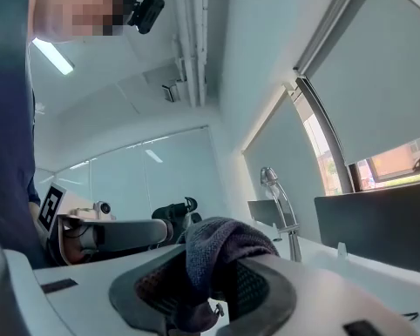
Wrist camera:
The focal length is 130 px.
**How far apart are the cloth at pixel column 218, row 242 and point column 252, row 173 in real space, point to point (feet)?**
6.2 feet.

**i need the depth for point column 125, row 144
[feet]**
7.2 feet.

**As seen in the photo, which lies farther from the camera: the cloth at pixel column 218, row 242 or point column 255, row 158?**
Point column 255, row 158.

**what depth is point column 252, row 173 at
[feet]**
6.1 feet.

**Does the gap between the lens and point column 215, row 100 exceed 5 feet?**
Yes.

